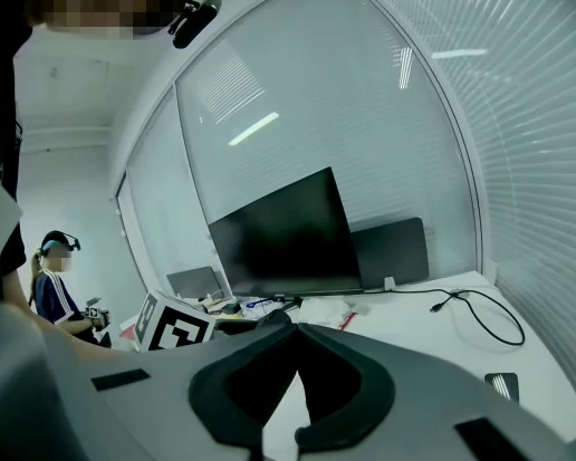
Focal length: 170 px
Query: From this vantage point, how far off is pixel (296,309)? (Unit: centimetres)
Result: 66.9 centimetres.
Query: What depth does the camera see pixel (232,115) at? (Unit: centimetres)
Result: 78.1 centimetres.
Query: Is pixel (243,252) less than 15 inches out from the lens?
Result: No.
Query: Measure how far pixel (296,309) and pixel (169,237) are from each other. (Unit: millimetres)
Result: 1295 millimetres.
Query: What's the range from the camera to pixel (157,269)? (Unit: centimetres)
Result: 163.3 centimetres.
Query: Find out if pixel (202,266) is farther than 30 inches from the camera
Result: Yes.
